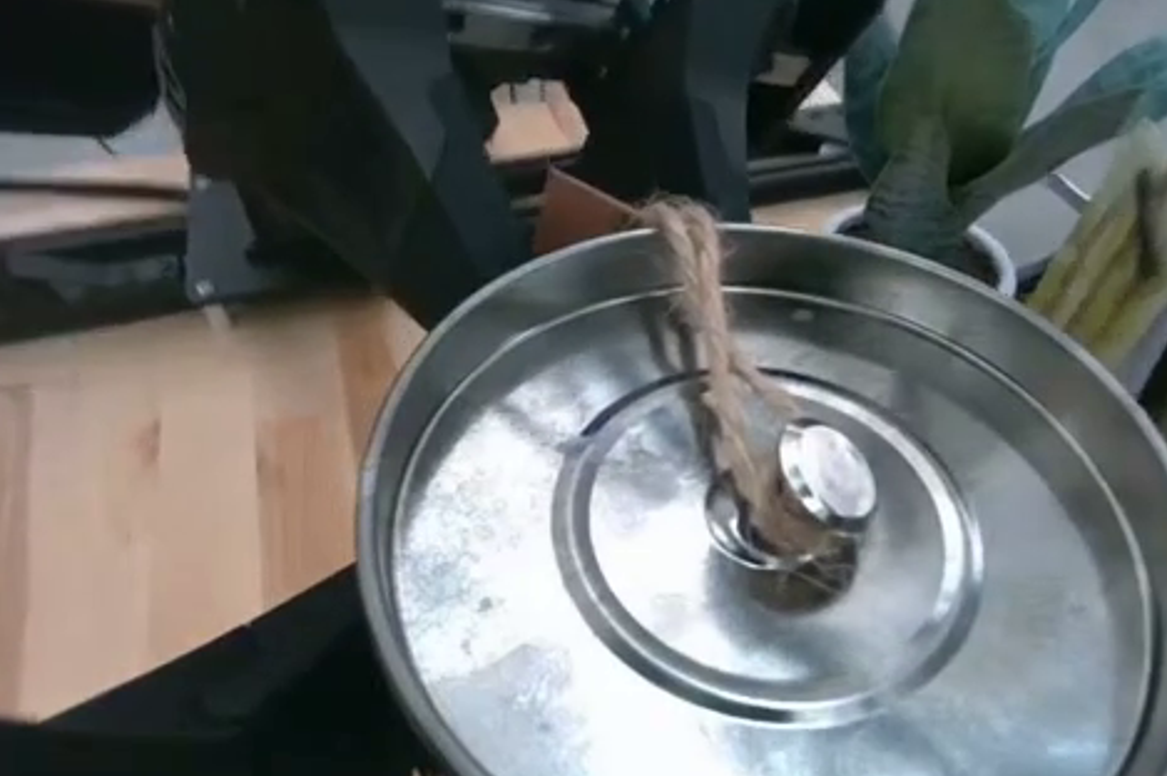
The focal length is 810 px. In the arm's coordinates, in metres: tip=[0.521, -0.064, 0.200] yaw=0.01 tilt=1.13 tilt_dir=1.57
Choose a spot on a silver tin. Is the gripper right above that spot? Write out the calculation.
Silver tin: pixel (787, 560)
Where the gripper would land: (729, 565)
Error right in the image ≈ 0.001 m
Error up in the image ≈ -0.021 m
Image right, in the arm's axes = (cos(yaw), sin(yaw)) = (cos(0.01), sin(0.01)) = (1.000, 0.010)
Image up, in the arm's axes = (-sin(yaw), cos(yaw)) = (-0.010, 1.000)
Move = error right · image right + error up · image up = 0.001 · (1.000, 0.010) + (-0.021) · (-0.010, 1.000) = (0.001, -0.021) m
Target = tip + move = (0.521, -0.064) + (0.001, -0.021) = (0.522, -0.085) m
Length of the move = √(0.001² + (-0.021)²) = 0.021 m
Lined up (within 0.02 m)? 0.021 ≥ 0.02, so no
